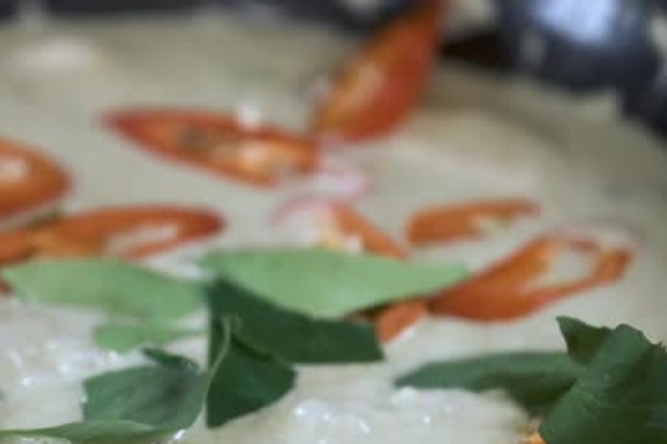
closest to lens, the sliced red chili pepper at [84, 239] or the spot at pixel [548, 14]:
the sliced red chili pepper at [84, 239]
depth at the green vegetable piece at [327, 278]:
41.7cm
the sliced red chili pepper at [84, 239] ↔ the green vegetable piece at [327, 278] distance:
5.7cm
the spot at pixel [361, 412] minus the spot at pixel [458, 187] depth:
-9.5cm
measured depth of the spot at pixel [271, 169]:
48.2cm
